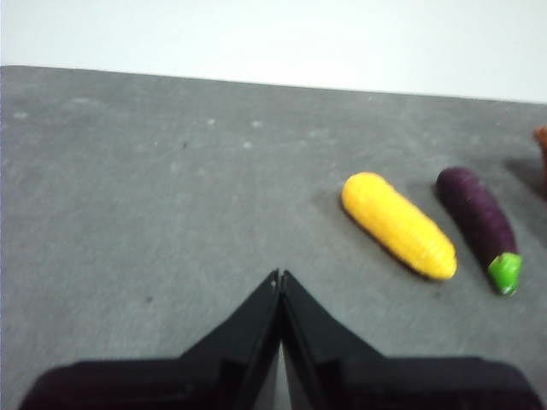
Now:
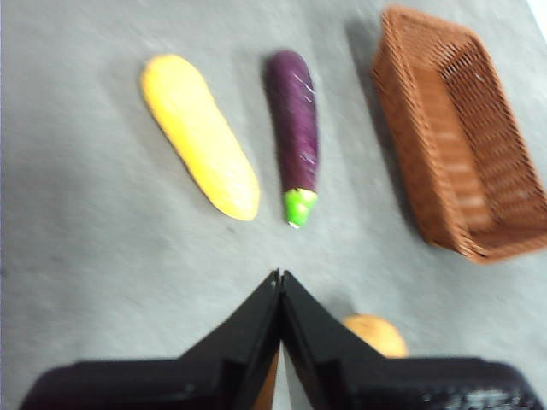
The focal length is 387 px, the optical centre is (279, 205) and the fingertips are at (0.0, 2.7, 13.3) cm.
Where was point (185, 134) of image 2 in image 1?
[378, 214]
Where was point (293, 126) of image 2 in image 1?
[475, 209]
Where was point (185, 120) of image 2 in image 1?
[377, 205]
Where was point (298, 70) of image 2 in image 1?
[467, 174]
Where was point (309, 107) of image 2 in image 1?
[487, 194]
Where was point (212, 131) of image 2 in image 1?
[400, 209]
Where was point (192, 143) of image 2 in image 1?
[385, 219]
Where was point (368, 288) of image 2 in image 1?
out of view
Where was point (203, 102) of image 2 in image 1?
[390, 193]
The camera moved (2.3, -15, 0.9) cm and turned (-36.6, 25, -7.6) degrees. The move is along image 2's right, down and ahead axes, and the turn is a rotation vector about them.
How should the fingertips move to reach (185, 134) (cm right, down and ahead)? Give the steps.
Same point in image 1: (378, 214)
Lens distortion: small
With the camera's turn undone = (378, 214) rotated by (36.6, -25, 7.6) degrees = (220, -66)
Parallax in y = -66 - 134 = -200 px
Pixels from centre = -66 - 205 = -271 px
Depth = (focal length × move down - pixels from centre × move ahead) / parallax = (387 × (-15) - (-271) × 0.9) / (-200) = (-5805 - (-243.9)) / (-200) = -5561.1 / (-200) = 27.8 cm
Right of the camera = (x - centre x) × depth / focal length = (185 - 279) × 27.8 / 387 = -6.8 cm
Down from the camera = (y - centre y) × depth / focal length = (134 - 205) × 27.8 / 387 = -5.1 cm
Offset = (right, down, depth) - fingertips = (-6.8, -5.1, 27.8) - (0.0, 2.7, 13.3) = (-6.8, -7.8, 14.5) cm
Between the fingers? no
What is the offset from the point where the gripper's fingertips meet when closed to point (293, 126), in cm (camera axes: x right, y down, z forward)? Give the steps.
Same point in image 1: (475, 209)
Lens distortion: small
With the camera's turn undone = (475, 209) rotated by (36.6, -25, 7.6) degrees = (321, -42)
Parallax in y = -42 - 126 = -168 px
Pixels from centre = -42 - 205 = -247 px
Depth = (focal length × move down - pixels from centre × move ahead) / parallax = (387 × (-15) - (-247) × 0.9) / (-168) = (-5805 - (-222.3)) / (-168) = -5582.7 / (-168) = 33.2 cm
Right of the camera = (x - centre x) × depth / focal length = (293 - 279) × 33.2 / 387 = 1.2 cm
Down from the camera = (y - centre y) × depth / focal length = (126 - 205) × 33.2 / 387 = -6.8 cm
Offset = (right, down, depth) - fingertips = (1.2, -6.8, 33.2) - (0.0, 2.7, 13.3) = (1.2, -9.5, 19.9) cm
Between the fingers? no
